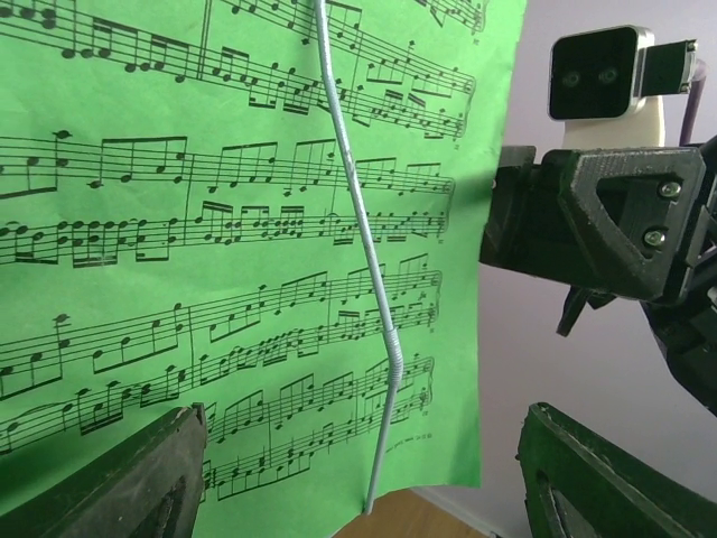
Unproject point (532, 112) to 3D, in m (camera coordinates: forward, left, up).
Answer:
(0.574, -0.231, 0.212)

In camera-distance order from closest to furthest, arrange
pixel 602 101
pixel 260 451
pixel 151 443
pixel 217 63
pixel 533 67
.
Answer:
pixel 151 443, pixel 217 63, pixel 260 451, pixel 602 101, pixel 533 67

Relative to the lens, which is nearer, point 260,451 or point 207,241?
point 207,241

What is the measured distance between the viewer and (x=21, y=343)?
9.1 centimetres

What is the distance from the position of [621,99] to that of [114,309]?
0.236 meters

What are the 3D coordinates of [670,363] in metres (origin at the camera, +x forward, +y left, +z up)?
(0.270, -0.195, -0.056)

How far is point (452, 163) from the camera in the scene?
181 mm

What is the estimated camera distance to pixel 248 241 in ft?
0.415

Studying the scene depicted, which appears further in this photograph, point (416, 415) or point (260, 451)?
point (416, 415)

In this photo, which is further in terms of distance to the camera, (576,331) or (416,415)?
(576,331)

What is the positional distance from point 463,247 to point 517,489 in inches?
26.85

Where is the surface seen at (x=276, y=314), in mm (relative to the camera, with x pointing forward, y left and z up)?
(143, 26, -13)

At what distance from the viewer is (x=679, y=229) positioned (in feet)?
0.607

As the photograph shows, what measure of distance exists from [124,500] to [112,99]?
0.255ft

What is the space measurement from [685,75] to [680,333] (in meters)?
0.144

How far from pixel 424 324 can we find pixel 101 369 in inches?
4.97

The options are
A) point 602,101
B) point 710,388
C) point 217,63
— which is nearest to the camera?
point 217,63

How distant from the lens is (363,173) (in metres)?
0.153

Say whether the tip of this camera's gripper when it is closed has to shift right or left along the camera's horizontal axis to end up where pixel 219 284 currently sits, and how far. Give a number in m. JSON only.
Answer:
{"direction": "left", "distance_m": 0.039}

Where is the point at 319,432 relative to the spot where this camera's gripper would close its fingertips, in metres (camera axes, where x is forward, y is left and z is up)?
(0.070, 0.015, -0.026)

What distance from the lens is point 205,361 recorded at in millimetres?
126

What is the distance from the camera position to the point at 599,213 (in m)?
0.160

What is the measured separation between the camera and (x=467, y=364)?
209 millimetres

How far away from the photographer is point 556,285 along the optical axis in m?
0.614

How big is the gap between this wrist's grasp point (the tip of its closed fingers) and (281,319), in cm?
6.0

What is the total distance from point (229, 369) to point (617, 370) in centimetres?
63.7

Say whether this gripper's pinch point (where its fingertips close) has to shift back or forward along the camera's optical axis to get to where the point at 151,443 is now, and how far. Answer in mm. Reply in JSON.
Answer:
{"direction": "back", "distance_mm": 21}
